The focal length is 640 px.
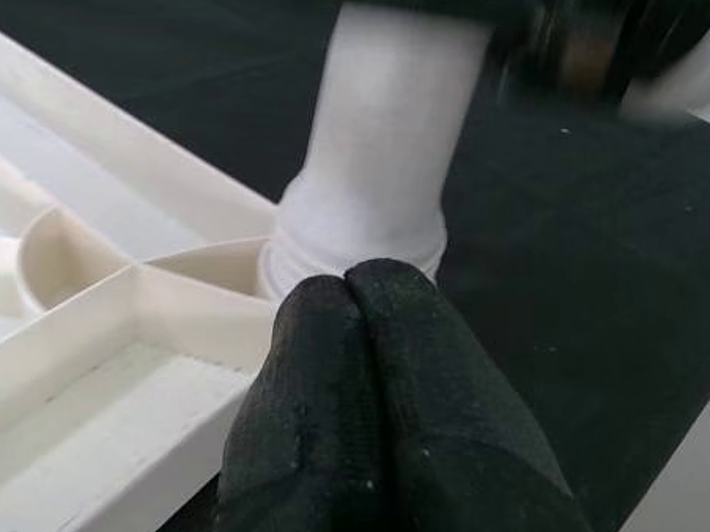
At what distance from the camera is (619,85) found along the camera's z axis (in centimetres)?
12.8

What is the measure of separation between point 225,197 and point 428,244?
78 millimetres

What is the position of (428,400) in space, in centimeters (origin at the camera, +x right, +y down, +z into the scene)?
(0.7, 1.3, 6.5)

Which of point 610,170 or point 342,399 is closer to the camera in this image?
point 342,399

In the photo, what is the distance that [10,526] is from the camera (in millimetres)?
155

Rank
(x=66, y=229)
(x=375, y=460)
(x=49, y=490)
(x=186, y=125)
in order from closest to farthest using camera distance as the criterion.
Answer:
1. (x=375, y=460)
2. (x=49, y=490)
3. (x=66, y=229)
4. (x=186, y=125)

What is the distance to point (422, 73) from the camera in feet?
0.513

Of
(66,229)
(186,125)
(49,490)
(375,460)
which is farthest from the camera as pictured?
(186,125)

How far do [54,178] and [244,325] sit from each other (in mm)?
115

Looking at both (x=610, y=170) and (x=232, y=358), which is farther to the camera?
(x=610, y=170)

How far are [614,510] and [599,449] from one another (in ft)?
0.071

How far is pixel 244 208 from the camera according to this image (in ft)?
0.744

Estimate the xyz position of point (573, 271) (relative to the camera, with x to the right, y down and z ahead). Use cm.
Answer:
(10.6, 0.2, 32.0)

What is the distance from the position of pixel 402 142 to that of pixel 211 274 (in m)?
0.080

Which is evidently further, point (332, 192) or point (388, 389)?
point (332, 192)

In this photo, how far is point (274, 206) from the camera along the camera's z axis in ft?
0.722

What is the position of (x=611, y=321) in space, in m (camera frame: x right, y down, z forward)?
(0.115, 0.025, 0.297)

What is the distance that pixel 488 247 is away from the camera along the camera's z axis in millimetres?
319

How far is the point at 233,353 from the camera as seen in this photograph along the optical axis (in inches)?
7.96

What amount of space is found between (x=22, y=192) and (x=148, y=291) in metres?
0.083

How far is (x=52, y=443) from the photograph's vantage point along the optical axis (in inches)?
6.84

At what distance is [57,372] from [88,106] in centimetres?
13.0

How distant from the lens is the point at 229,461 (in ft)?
0.230
